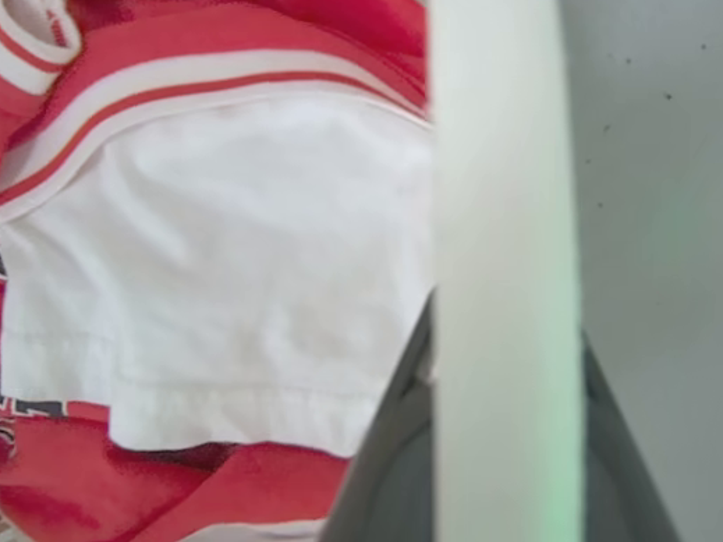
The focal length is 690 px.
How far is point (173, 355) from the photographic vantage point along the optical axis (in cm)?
20.4

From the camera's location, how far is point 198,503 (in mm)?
219

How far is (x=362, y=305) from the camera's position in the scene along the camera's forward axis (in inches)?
7.94

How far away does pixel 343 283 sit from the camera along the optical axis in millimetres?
200

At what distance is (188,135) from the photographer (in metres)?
0.194

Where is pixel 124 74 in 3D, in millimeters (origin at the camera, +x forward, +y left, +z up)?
(197, 63, 53)

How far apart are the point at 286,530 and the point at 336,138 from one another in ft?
0.391

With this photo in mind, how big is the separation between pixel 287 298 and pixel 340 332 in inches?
0.70

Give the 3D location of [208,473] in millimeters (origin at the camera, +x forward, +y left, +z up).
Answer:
(222, 46, -62)

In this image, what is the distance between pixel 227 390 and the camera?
205 mm

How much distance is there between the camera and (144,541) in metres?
0.226

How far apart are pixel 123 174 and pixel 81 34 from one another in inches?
1.61

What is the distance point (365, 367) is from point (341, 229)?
0.041m

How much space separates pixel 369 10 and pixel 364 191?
5.4 cm

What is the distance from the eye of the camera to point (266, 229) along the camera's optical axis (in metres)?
0.199

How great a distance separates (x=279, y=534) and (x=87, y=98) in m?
0.138

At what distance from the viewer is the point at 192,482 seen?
222 mm

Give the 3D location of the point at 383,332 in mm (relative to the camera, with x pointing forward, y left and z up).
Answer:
(202, -6, -18)
